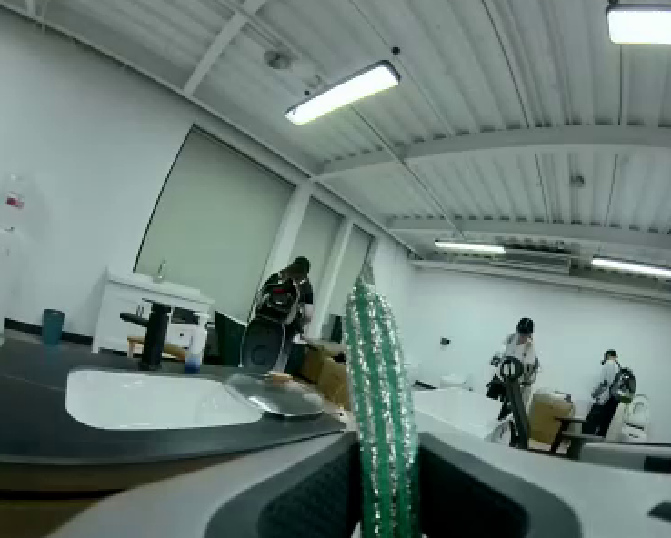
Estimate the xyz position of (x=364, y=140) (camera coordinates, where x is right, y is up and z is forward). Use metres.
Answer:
(0.298, 1.474, 3.025)

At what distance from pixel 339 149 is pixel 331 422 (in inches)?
130.30

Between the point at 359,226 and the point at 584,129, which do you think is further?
the point at 359,226

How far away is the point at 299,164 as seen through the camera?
364.5cm

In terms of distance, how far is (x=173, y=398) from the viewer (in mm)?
598

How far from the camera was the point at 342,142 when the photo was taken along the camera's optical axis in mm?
3192

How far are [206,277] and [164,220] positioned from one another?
817 millimetres

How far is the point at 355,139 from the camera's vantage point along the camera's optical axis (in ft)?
10.00

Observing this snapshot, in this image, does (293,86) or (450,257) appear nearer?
(293,86)

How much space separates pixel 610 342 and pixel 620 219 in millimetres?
2144

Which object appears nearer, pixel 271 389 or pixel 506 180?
pixel 271 389

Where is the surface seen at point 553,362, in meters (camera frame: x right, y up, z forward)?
(3.506, -1.473, 3.396)

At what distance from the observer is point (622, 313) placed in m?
2.83

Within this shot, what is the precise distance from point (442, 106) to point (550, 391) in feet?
13.90

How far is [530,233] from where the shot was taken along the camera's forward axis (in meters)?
3.12

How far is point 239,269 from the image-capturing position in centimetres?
360.1

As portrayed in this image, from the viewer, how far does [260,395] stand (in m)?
0.73

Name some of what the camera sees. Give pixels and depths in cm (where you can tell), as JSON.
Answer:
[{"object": "tabletop", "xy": [11, 408]}, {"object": "glass pot lid", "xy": [279, 393]}, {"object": "sink basin", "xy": [151, 397], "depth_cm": 56.1}]
